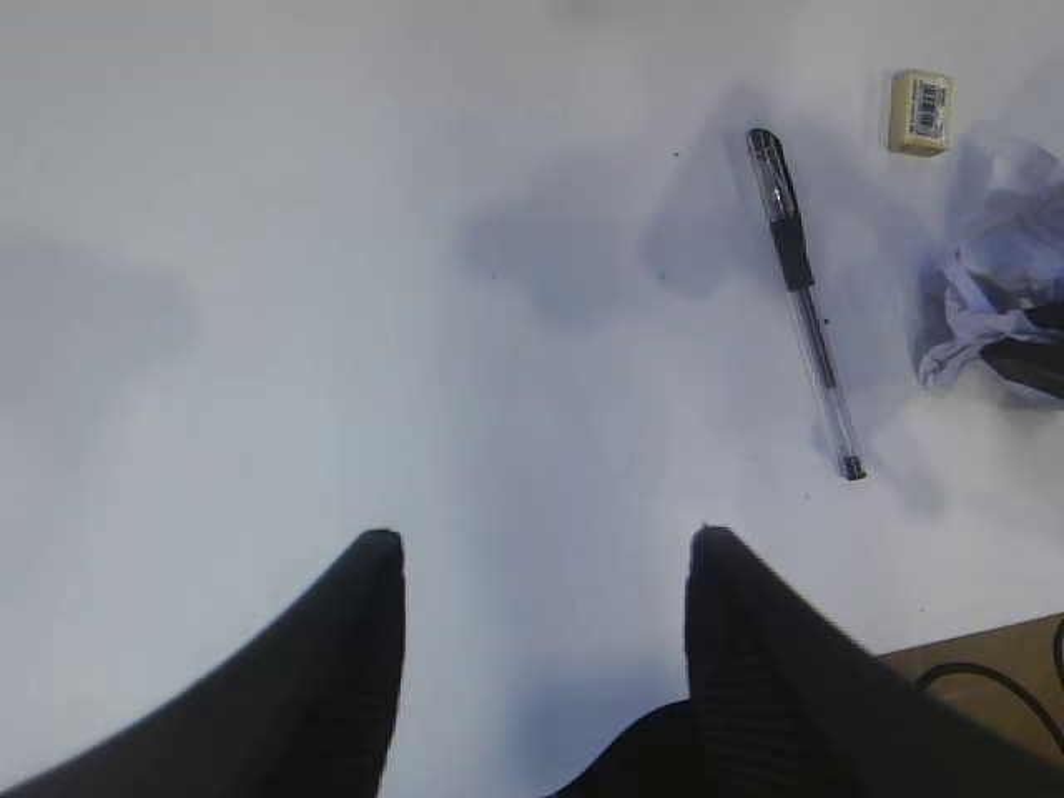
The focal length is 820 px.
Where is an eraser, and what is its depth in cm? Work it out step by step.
Position in the image: (923, 112)
Endpoints: (918, 157), (923, 70)
Size in the image = sqrt((923 - 918)^2 + (157 - 70)^2) = 87 px
Actual size ≈ 3.5 cm
Depth = focal length * actual size / size in the image = 820 * 3.5 / 87 = 33.0 cm
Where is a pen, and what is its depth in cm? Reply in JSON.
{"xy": [802, 300], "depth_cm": 34.5}
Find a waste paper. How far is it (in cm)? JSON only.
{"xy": [998, 283], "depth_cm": 33.8}
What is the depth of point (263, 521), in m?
0.301
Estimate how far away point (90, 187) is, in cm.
29.2
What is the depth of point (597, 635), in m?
0.325
